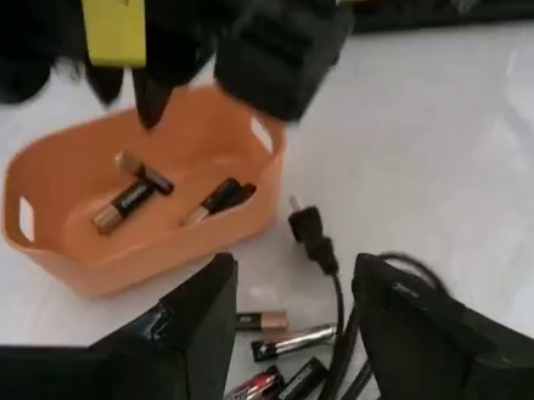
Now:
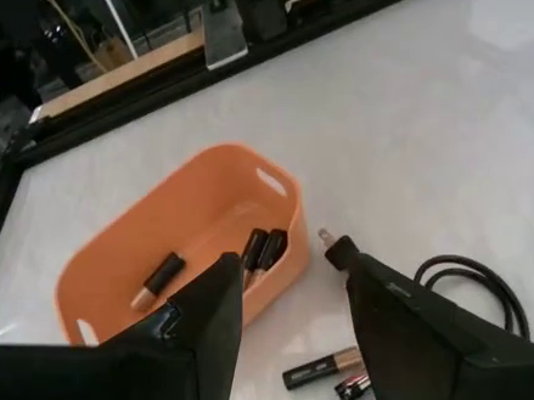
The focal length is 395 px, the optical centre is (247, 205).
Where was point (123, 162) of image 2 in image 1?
hidden
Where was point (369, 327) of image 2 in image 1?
on the gripper
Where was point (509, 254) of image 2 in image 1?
hidden
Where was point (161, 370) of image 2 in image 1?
on the gripper
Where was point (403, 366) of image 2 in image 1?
on the gripper
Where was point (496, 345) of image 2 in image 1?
on the gripper
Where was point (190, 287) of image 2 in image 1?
on the gripper
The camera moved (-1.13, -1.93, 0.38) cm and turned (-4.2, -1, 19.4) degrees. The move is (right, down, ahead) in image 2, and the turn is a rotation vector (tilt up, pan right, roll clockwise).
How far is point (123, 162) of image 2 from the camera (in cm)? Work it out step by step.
Same point in image 1: hidden, so can't triangulate
Depth ≈ 47.0 cm
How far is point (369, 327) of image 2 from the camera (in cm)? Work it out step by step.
Same point in image 1: it moves with the camera, so can't triangulate
Depth ≈ 8.9 cm
